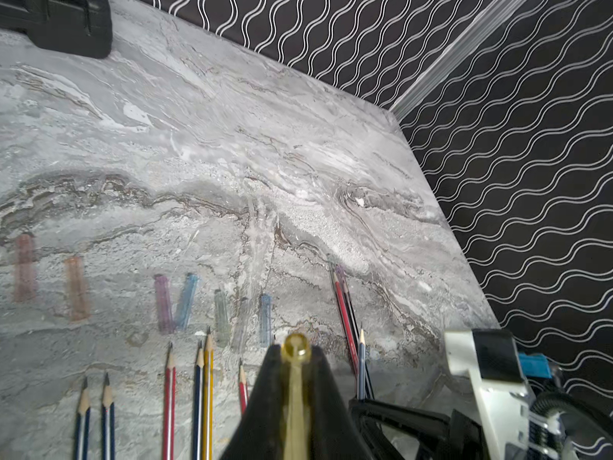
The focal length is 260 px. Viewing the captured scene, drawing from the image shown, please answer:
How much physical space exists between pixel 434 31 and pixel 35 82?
0.722 metres

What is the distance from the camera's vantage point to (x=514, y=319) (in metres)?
0.552

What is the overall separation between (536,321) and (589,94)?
399mm

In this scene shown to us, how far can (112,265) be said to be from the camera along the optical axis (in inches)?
8.41

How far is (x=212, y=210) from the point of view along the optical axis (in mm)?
288

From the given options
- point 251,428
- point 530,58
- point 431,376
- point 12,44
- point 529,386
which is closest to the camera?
point 251,428

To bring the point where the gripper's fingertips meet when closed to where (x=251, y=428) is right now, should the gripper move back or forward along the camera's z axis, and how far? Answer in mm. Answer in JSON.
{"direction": "back", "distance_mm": 36}

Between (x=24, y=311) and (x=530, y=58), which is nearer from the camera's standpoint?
(x=24, y=311)

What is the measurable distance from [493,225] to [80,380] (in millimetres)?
705

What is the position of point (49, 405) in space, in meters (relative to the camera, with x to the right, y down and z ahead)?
(-0.166, 0.106, 0.165)

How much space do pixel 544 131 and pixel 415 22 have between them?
0.339 m

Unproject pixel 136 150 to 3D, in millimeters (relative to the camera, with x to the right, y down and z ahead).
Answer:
(-182, -80, 266)

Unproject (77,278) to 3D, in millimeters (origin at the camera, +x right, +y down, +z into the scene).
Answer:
(-179, 36, 197)

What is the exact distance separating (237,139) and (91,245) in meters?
0.214

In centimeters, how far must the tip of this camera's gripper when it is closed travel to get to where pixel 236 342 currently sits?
16.9

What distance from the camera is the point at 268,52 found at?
52.1 centimetres

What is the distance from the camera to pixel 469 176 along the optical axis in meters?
0.621

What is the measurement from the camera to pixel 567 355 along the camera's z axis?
0.488 metres

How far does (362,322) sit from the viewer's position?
34.4cm

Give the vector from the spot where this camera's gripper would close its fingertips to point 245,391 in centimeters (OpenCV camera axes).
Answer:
(-5.1, 8.6, 13.3)

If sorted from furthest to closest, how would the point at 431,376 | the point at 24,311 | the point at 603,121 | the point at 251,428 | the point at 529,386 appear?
1. the point at 603,121
2. the point at 431,376
3. the point at 529,386
4. the point at 24,311
5. the point at 251,428

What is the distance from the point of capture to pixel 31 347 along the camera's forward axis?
170 mm

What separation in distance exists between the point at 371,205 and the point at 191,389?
0.376m

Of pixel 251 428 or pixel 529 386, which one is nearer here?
pixel 251 428

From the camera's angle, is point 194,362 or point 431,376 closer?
point 194,362

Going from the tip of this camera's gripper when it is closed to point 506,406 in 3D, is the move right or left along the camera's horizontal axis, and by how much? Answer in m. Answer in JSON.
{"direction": "right", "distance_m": 0.144}

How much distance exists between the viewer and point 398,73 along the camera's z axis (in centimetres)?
66.1
